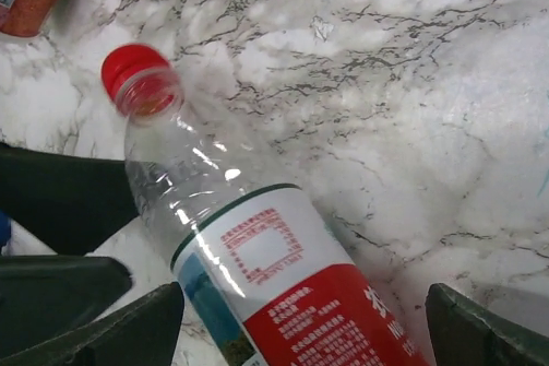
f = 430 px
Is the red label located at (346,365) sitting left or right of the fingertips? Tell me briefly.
Measured against the claw, the red label located at (346,365) lies right.
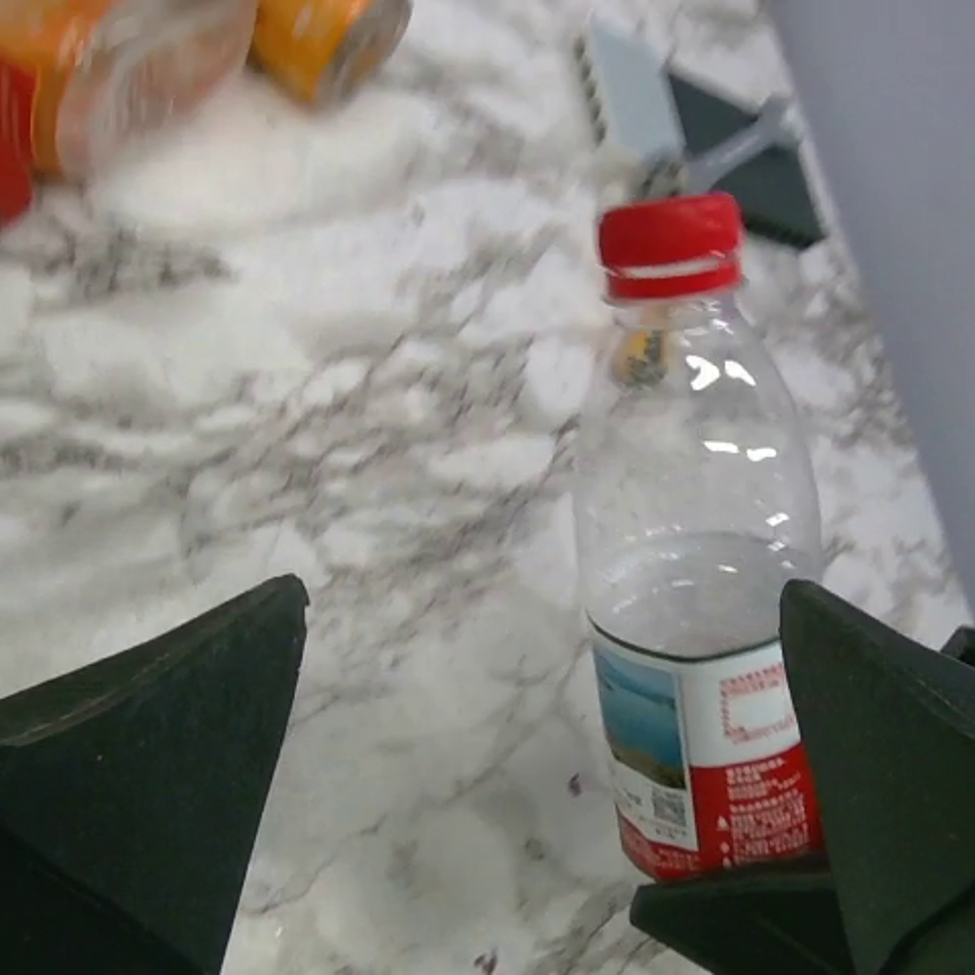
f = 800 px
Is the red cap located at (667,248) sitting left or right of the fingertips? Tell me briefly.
Measured against the claw, the red cap located at (667,248) lies right.
